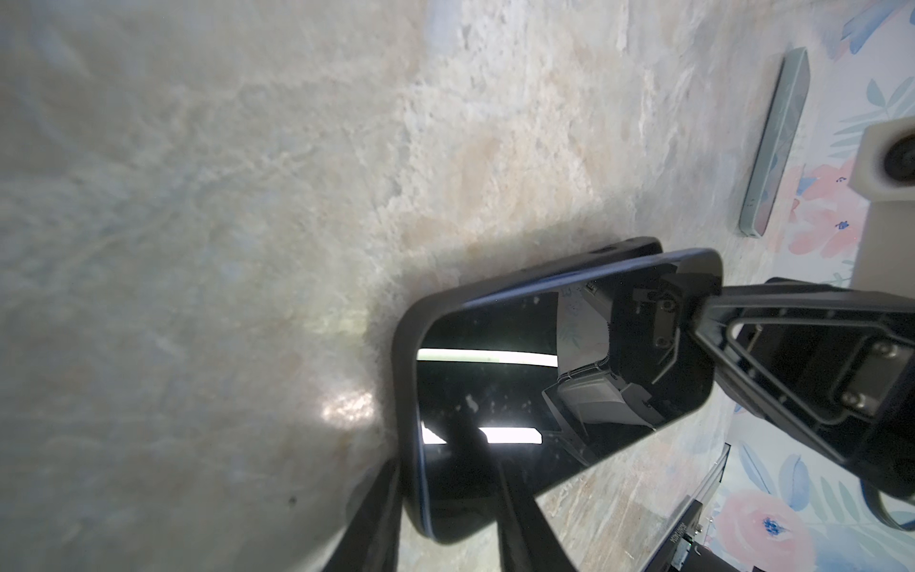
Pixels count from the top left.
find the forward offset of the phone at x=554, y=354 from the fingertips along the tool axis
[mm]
28 mm
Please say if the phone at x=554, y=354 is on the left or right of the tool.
Right
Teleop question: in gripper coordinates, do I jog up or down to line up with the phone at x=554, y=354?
Up
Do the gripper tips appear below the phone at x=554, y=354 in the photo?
Yes
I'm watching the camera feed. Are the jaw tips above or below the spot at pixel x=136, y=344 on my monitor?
Below
